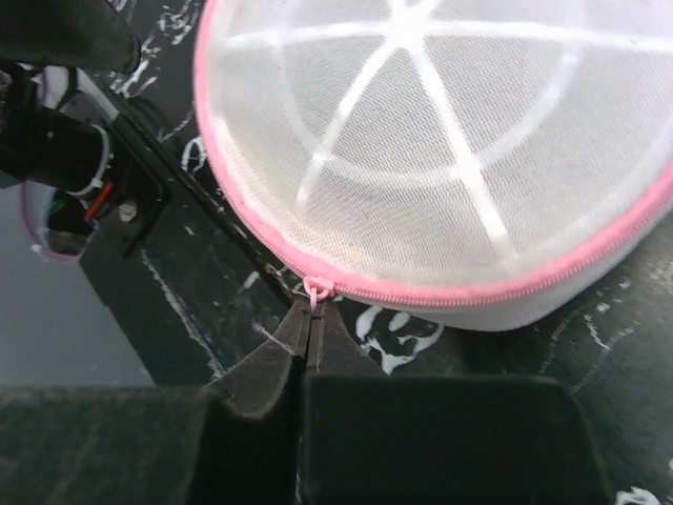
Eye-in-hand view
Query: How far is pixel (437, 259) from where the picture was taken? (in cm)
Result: 13.1 centimetres
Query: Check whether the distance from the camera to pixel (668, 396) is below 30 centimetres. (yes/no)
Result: yes
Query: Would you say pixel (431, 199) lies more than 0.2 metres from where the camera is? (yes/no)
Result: no
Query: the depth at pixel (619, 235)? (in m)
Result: 0.115 metres
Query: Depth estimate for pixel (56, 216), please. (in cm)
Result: 44.2 centimetres
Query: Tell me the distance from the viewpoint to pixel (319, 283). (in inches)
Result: 5.5 inches
